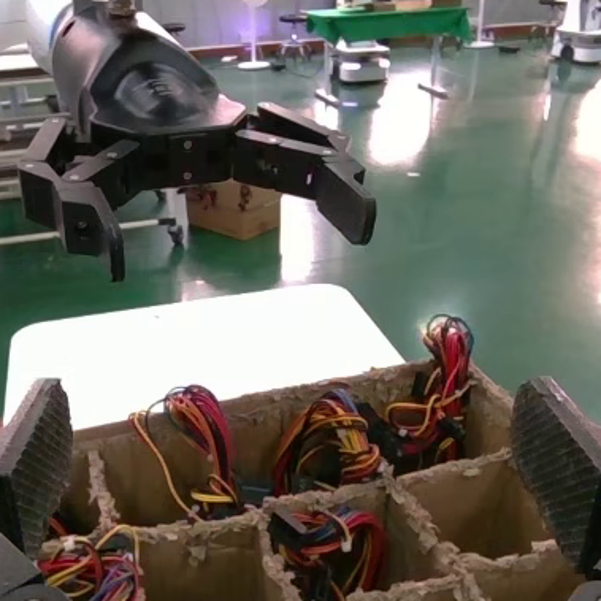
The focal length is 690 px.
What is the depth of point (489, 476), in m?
0.46
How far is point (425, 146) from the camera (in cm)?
402.7
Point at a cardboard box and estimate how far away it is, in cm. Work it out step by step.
Pixel: (230, 210)
Edge pixels: (187, 210), (279, 210)
Span in the image = 279 - 187 = 92 px
Real span: about 40.6 cm
Distance = focal length * real span / span in the image = 690 * 40.6 / 92 = 304.5 cm
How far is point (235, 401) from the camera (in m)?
0.50
